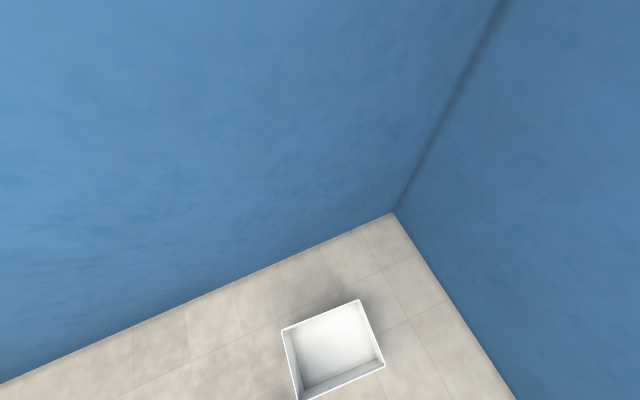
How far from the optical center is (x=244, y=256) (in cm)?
119.5

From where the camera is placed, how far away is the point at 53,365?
1289 mm

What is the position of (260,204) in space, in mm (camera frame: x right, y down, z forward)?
(-223, 17, 855)

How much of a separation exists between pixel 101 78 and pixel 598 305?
1235 millimetres

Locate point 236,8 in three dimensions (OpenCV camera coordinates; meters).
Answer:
(-0.133, -0.306, 0.365)

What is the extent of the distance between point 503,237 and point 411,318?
73.7 centimetres

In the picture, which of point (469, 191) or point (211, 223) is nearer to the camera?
point (211, 223)

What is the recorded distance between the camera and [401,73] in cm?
61.5

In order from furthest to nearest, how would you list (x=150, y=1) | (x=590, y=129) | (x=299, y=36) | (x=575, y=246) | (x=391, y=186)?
(x=391, y=186)
(x=575, y=246)
(x=590, y=129)
(x=299, y=36)
(x=150, y=1)

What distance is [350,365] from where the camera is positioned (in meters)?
1.21

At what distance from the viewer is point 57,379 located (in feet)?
4.12

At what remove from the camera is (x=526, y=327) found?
885 millimetres

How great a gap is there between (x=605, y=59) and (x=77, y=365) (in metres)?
2.41

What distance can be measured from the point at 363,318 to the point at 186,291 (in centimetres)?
97.9

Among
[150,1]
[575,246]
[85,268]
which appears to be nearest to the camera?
[150,1]

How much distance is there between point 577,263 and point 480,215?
0.29 meters

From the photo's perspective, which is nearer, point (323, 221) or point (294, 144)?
point (294, 144)

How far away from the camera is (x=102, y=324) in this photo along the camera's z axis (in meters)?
1.16

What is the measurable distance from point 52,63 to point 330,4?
0.44m

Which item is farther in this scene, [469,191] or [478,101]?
[469,191]

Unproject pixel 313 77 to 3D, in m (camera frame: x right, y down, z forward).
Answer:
(-0.015, -0.278, 0.518)

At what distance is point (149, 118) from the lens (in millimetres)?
447

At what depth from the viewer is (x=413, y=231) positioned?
1443mm
